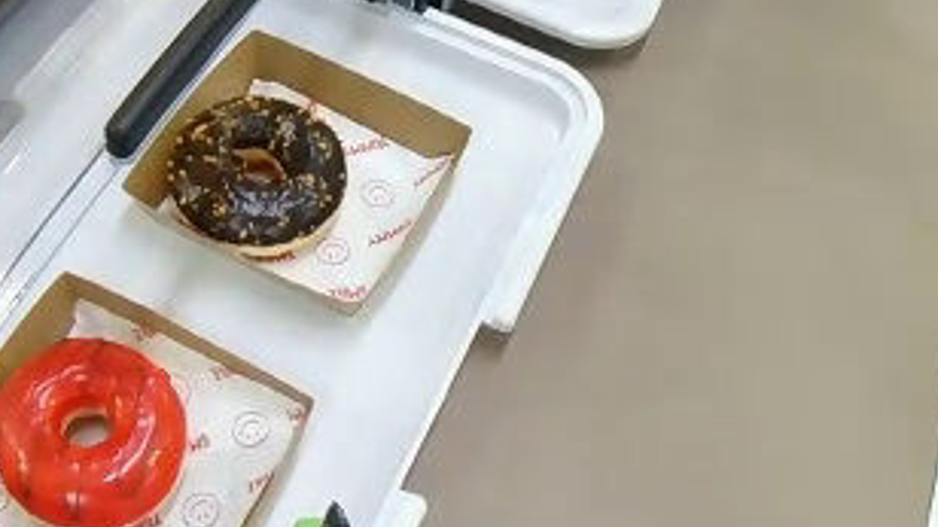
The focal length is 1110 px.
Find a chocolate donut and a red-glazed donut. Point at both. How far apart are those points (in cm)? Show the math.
Chocolate donut: pixel (257, 175), depth ≈ 55.6 cm
Red-glazed donut: pixel (102, 485), depth ≈ 43.8 cm
Difference across the image ≈ 14.1 cm
Depth difference = 55.6 - 43.8 = 11.8 cm
Distance = sqrt(difference across the image^2 + depth difference^2) = sqrt(14.1^2 + 11.8^2) = 18.4 cm
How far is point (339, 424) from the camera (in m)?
0.511
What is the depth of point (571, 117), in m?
0.634
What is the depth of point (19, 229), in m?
0.347
